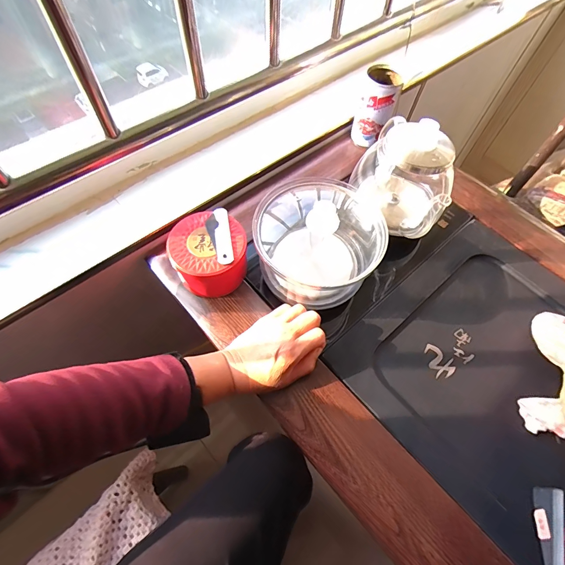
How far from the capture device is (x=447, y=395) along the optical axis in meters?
0.438

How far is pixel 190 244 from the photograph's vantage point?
17.22 inches

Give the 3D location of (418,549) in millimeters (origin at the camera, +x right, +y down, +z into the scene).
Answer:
(140, 275, 351)

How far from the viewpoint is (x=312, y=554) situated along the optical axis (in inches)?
36.11

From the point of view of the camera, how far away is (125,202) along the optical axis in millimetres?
518

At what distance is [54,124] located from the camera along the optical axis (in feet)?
1.908

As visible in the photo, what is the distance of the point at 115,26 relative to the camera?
0.687 meters

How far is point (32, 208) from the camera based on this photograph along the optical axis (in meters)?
0.488

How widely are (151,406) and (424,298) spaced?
384mm

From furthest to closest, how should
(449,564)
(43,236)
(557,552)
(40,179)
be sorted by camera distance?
(43,236)
(40,179)
(449,564)
(557,552)

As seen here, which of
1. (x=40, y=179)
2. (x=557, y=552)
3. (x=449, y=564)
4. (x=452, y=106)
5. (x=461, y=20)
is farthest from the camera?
(x=452, y=106)

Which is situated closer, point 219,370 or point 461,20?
point 219,370

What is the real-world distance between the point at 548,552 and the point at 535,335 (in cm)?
25.1

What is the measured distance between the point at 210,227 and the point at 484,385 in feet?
1.359

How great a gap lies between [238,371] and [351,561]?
2.764 feet

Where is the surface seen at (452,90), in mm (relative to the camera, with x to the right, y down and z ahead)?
(435, -494, 874)

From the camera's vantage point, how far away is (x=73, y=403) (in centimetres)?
28.4

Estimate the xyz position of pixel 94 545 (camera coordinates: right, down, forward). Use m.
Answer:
(-0.285, 0.400, 0.518)

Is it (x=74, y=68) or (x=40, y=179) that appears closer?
(x=74, y=68)

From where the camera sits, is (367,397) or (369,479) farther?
(367,397)

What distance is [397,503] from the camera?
1.216 ft

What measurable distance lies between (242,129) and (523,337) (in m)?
0.558

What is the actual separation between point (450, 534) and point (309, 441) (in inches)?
6.67
